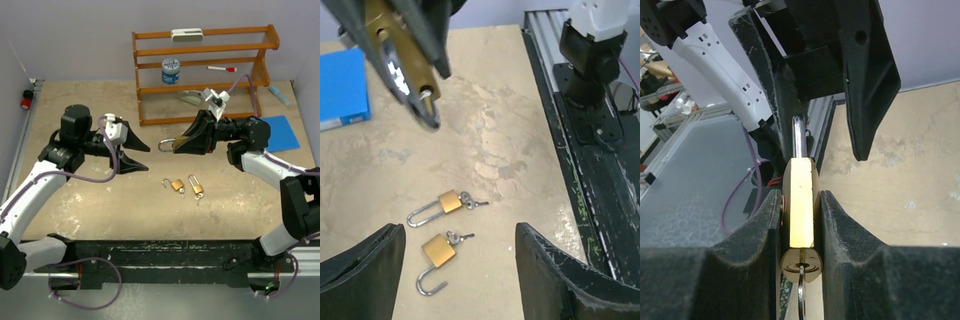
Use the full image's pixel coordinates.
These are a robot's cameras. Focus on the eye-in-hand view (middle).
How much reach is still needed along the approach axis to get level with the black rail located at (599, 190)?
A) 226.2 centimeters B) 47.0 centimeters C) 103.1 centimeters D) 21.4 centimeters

D

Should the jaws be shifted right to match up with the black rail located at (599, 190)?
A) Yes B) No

A

